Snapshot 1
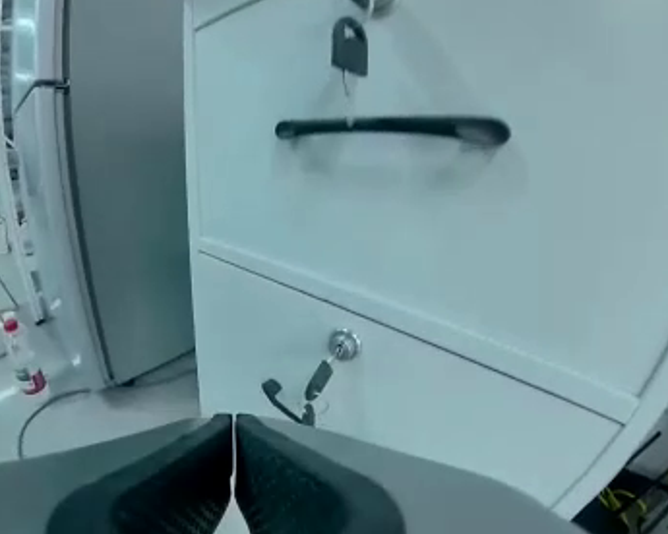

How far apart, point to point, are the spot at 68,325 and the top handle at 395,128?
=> Looks like 684 mm.
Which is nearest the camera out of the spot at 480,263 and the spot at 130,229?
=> The spot at 480,263 sits closer.
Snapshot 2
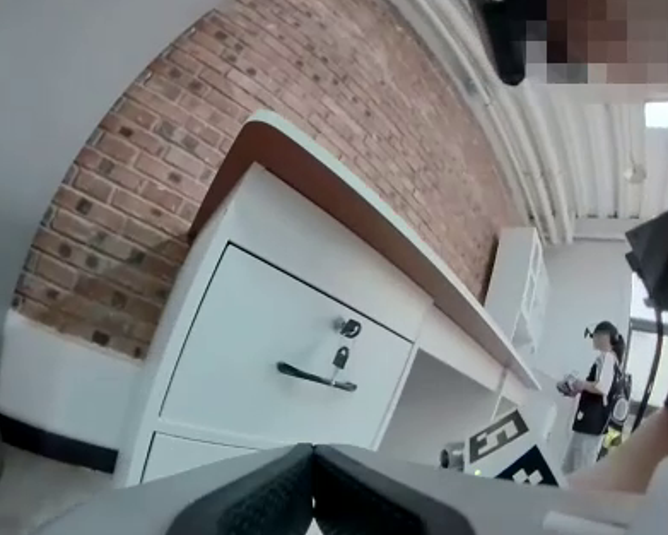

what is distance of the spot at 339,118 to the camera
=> 986 mm from the camera.
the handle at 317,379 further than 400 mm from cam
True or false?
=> False
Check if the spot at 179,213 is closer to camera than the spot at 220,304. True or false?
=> False
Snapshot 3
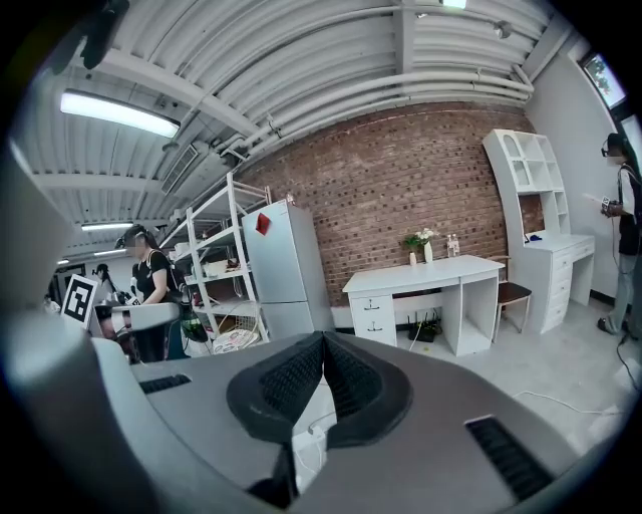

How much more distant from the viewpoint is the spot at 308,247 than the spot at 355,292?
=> Looks like 295 mm.
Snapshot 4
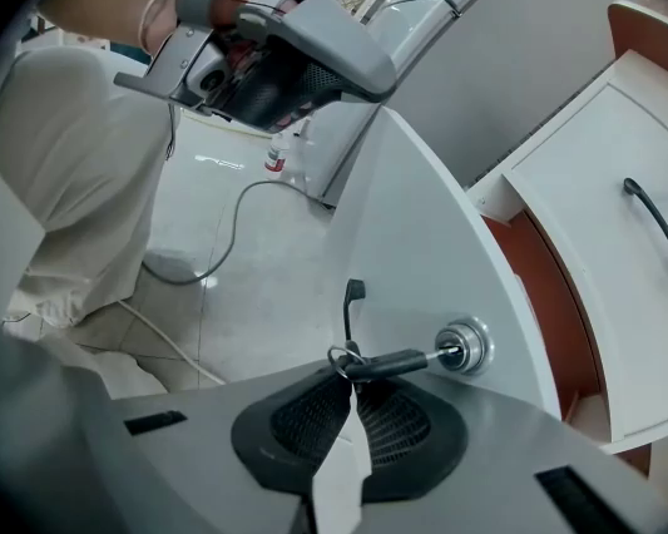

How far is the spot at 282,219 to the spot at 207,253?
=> That's roughly 242 mm.
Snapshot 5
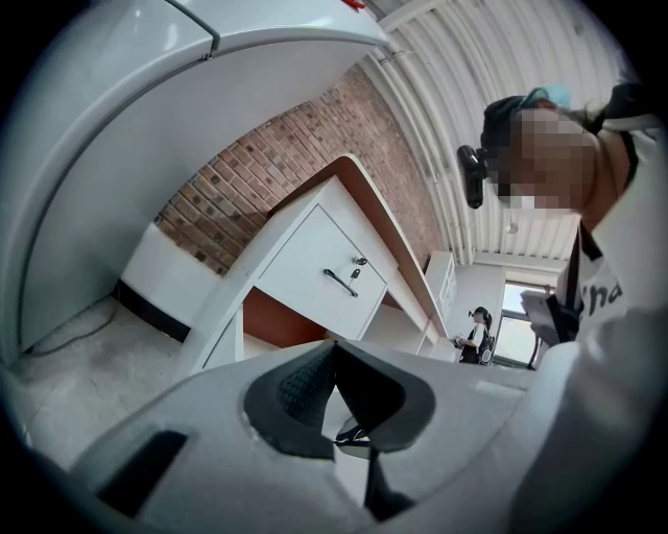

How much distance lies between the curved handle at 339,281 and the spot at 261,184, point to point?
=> Approximately 666 mm.
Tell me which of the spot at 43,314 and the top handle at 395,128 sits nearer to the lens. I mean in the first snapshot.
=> The top handle at 395,128 is in front.
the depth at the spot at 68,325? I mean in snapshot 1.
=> Roughly 434 mm from the viewpoint.
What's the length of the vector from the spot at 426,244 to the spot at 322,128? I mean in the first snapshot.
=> approx 77 mm
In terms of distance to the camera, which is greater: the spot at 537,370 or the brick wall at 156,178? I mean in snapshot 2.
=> It's the spot at 537,370.
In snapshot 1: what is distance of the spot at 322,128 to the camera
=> About 143 mm from the camera.
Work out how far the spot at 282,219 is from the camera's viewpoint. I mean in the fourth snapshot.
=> Maybe 569 mm.
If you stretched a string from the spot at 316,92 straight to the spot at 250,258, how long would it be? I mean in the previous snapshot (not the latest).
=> It's about 418 mm.
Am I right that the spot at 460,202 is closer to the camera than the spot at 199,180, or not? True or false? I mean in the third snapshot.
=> True
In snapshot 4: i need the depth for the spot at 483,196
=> Depth: 178 mm.
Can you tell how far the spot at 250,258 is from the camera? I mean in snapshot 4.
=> Roughly 464 mm from the viewpoint.
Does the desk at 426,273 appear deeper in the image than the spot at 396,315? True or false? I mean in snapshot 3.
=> False
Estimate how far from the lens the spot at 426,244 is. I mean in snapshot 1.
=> About 141 mm from the camera.
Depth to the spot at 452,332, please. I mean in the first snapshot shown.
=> About 143 mm.
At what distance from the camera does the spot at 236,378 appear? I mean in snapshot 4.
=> Approximately 328 mm.
